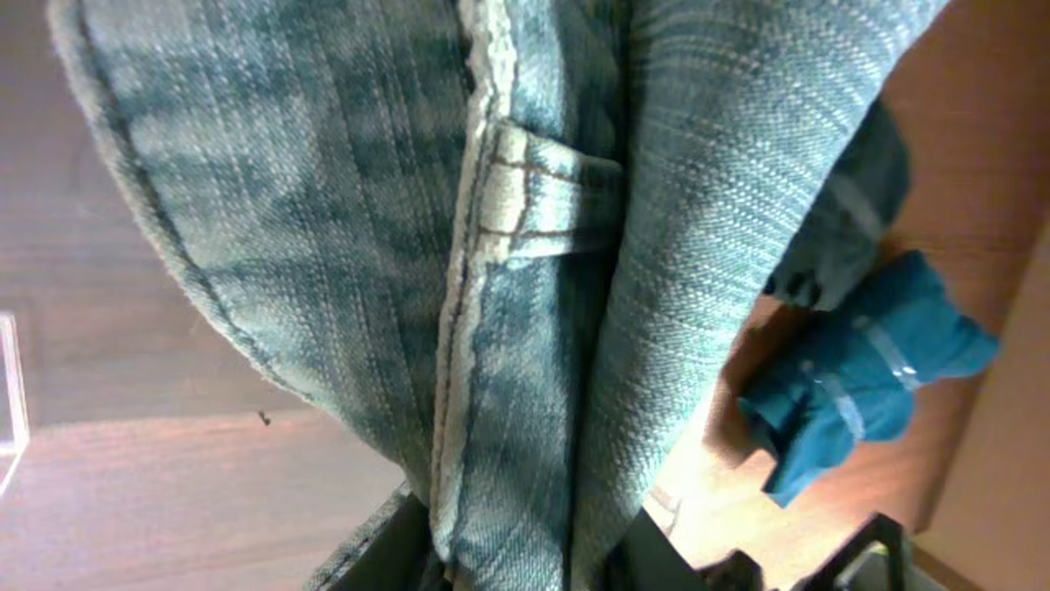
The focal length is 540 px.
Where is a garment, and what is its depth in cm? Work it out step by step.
Pixel: (829, 399)
Edge pixels: (768, 449), (951, 302)
Size in the image = √((951 - 768)² + (449 - 302)²) = 235 px
Real size ≈ 19.1 cm
Distance = focal length · real size / size in the image = 540 · 19.1 / 235 = 43.9 cm
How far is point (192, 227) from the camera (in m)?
0.074
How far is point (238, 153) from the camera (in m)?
0.073
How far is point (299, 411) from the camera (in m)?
0.310
